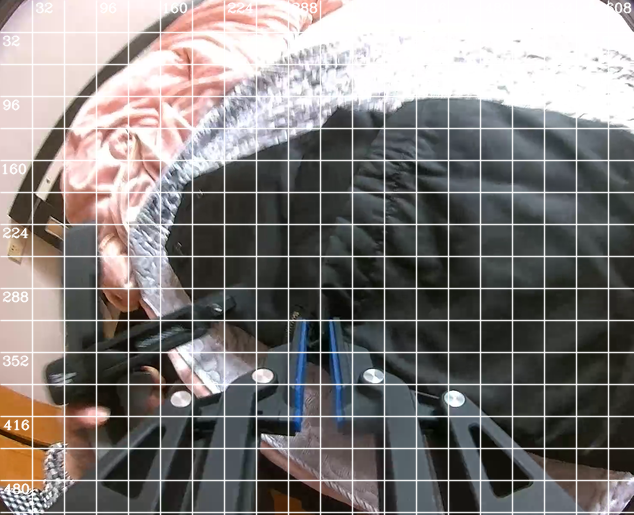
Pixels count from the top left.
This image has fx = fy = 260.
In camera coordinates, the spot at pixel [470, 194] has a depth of 13.4 centimetres.
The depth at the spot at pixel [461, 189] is 13.7 centimetres.
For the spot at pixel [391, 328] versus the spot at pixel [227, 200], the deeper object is the spot at pixel [227, 200].
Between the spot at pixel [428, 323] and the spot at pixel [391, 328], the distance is 2.4 centimetres.
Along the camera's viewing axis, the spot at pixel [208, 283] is 29.9 centimetres out.
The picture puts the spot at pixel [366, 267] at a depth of 16.3 centimetres.
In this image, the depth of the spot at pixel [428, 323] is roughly 13.7 centimetres.
